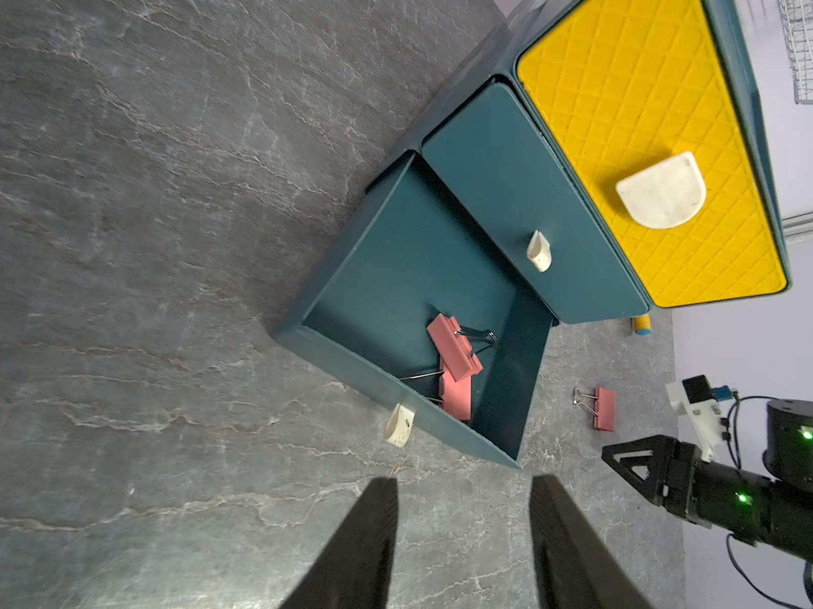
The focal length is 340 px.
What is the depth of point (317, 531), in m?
0.213
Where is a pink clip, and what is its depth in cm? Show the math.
Pixel: (452, 345)
Edge pixels: (436, 316), (468, 376)
Size in the image = √((468 - 436)² + (376 - 316)²) = 68 px
Real size ≈ 5.3 cm
Depth = focal length · real size / size in the image = 340 · 5.3 / 68 = 26.5 cm
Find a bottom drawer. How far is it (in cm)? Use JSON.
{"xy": [415, 263], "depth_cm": 29.2}
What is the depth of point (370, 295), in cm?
26.1
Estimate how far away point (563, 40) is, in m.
0.146
